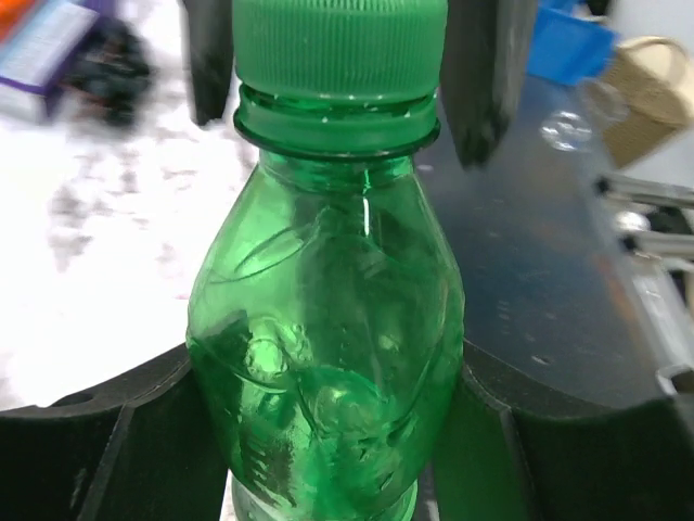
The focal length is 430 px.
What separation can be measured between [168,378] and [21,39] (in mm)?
463

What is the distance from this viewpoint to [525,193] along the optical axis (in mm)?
641

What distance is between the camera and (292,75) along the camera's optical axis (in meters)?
0.062

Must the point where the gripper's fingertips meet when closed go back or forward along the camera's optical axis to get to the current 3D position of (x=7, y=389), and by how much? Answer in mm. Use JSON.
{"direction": "forward", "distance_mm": 153}

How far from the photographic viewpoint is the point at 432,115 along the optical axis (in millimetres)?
73

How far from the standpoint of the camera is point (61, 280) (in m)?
0.347

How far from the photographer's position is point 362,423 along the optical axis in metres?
0.076

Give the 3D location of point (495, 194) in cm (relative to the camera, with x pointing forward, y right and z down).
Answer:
(61.2, 21.0, -10.2)

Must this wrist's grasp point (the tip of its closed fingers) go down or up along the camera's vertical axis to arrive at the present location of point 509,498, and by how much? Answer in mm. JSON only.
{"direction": "down", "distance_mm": 18}

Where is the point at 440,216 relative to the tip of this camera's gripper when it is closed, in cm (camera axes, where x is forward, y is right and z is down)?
(39.9, 12.4, -8.2)

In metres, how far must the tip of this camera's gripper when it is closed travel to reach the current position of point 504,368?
0.070

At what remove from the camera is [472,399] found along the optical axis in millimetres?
80

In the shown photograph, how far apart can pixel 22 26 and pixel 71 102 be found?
0.236ft

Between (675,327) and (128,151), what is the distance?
2.558 feet

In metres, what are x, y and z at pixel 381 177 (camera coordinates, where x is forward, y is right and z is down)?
(0.073, 0.005, -0.015)

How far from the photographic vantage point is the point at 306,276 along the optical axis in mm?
75

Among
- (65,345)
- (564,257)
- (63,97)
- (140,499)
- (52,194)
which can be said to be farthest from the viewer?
(564,257)

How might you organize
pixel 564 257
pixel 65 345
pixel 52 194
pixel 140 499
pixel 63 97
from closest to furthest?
1. pixel 140 499
2. pixel 65 345
3. pixel 52 194
4. pixel 63 97
5. pixel 564 257

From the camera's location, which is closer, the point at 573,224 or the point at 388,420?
the point at 388,420

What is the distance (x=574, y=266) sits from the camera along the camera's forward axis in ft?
2.007

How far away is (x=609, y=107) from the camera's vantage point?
0.741 meters

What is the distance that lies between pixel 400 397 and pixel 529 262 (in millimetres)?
553

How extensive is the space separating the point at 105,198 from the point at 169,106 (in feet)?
0.448

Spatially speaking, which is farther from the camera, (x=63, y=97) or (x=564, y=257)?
(x=564, y=257)

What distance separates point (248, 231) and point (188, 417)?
1.72 inches

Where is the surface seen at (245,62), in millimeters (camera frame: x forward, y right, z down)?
(65, -16, -31)

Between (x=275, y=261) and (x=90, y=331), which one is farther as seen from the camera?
(x=90, y=331)
